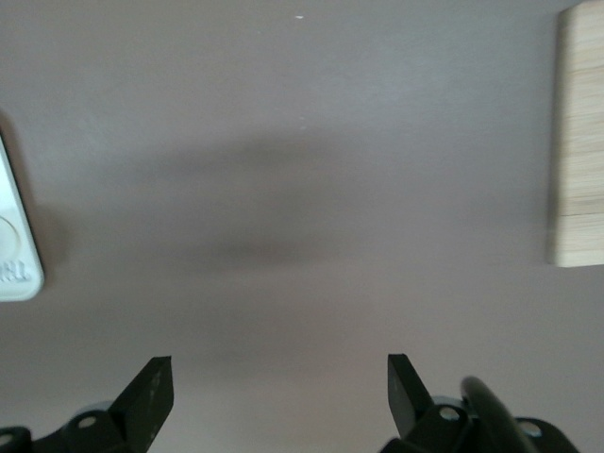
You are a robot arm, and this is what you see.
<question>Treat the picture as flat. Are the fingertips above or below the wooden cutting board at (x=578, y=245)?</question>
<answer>The fingertips appear below the wooden cutting board at (x=578, y=245) in the picture.</answer>
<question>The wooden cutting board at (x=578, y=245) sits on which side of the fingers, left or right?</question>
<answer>The wooden cutting board at (x=578, y=245)? right.</answer>
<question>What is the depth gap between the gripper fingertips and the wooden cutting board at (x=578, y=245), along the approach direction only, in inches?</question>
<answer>The wooden cutting board at (x=578, y=245): 7.7 in.</answer>
